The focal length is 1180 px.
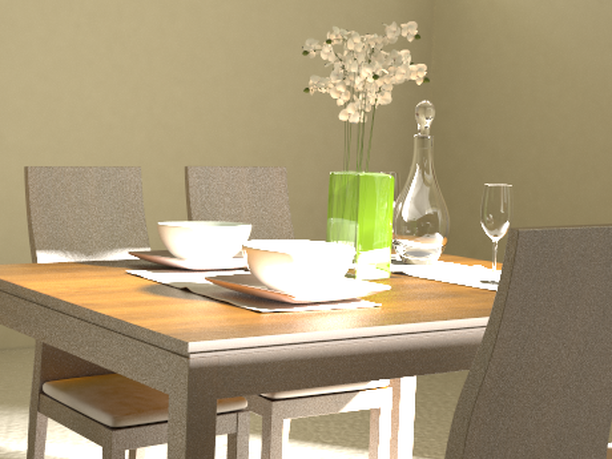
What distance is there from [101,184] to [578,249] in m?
1.65

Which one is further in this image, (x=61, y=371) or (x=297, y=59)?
(x=297, y=59)

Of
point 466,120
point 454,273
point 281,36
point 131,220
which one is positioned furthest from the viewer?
point 466,120

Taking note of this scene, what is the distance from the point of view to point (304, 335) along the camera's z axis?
208cm

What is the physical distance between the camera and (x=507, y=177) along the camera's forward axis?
672 centimetres

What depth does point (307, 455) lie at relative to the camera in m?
4.15

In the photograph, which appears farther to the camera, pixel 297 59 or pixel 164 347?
pixel 297 59

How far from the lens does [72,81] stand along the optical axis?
18.7ft

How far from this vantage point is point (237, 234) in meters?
2.81

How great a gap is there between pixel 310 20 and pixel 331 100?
47 cm

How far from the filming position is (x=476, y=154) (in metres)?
6.90

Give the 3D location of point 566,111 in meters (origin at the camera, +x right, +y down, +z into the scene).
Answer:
(1.36, -0.63, 6.39)

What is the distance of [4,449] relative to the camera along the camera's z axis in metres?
3.99

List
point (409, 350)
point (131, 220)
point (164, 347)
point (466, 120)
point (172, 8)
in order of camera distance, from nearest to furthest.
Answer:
point (164, 347)
point (409, 350)
point (131, 220)
point (172, 8)
point (466, 120)

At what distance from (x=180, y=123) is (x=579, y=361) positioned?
440 centimetres

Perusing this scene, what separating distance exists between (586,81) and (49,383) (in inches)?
161

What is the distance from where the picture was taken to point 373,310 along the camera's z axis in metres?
2.37

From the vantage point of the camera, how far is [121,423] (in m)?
2.69

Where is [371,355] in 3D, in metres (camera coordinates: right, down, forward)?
(0.12, 0.23, 2.19)

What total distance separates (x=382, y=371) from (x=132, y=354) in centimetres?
46

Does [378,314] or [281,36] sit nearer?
[378,314]

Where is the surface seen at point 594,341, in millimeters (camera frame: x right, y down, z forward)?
(444, 173, 1910)

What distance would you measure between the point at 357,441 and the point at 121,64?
2439 mm
